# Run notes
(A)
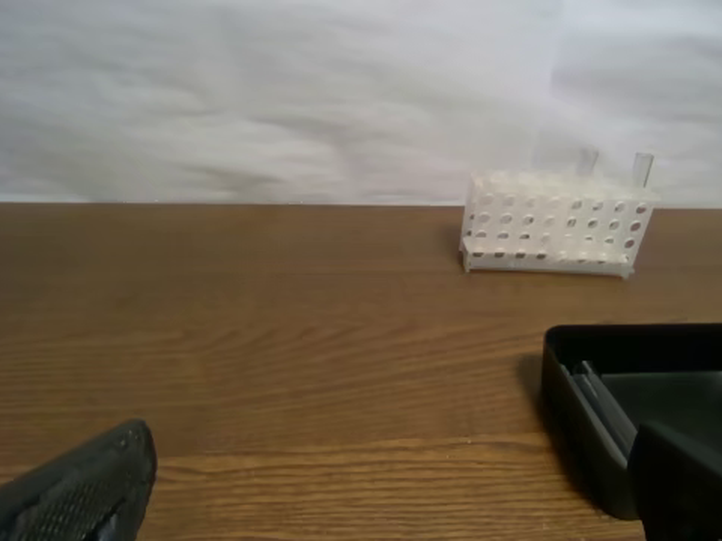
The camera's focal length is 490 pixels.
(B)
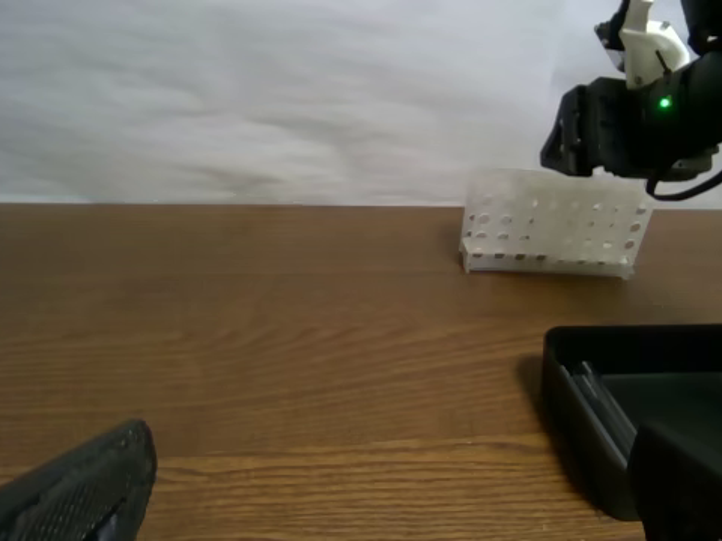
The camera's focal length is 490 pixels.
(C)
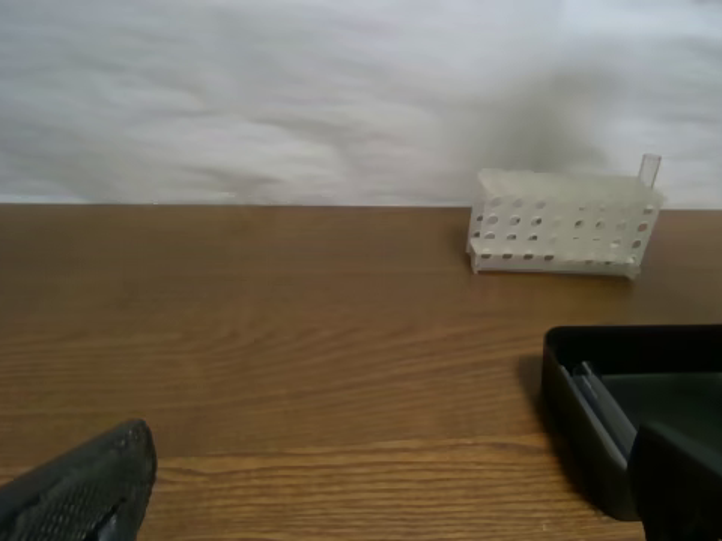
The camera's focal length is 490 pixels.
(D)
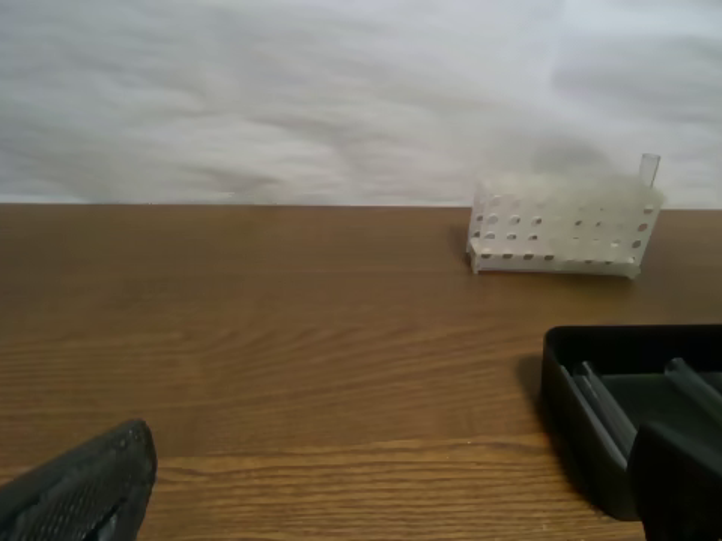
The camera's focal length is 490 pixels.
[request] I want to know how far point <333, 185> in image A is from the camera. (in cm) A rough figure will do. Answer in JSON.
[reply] {"result_cm": 63}
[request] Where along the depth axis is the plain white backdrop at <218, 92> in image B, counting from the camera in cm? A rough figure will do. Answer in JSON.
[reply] {"result_cm": 56}
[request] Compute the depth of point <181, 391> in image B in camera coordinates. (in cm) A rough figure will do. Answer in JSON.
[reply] {"result_cm": 35}
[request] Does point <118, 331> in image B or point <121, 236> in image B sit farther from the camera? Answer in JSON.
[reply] {"result": "point <121, 236> in image B"}
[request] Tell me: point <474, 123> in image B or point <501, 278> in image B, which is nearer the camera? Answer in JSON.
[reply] {"result": "point <501, 278> in image B"}
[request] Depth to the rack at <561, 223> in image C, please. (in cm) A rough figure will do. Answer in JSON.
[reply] {"result_cm": 47}
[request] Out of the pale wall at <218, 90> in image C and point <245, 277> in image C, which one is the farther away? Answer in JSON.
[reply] {"result": "pale wall at <218, 90> in image C"}
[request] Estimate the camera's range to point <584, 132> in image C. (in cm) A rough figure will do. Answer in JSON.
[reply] {"result_cm": 61}
